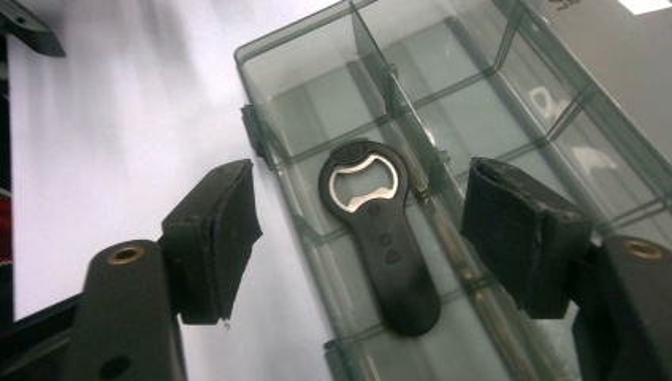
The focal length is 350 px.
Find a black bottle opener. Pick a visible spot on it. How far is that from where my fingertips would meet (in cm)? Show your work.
Where the fingertips would meet: at (362, 210), depth ≈ 11.2 cm
Black bottle opener: at (371, 213), depth ≈ 16.7 cm
Ahead = object depth - fingertip depth = 16.7 - 11.2 = 5.5 cm
Right of the fingertips ≈ 0.9 cm
Down from the fingertips ≈ 0.5 cm
Total distance = sqrt(ahead^2 + right^2 + down^2) = sqrt(5.5^2 + 0.9^2 + 0.5^2) = 5.6 cm
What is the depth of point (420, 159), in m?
0.176
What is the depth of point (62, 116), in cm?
24.1
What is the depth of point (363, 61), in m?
0.204
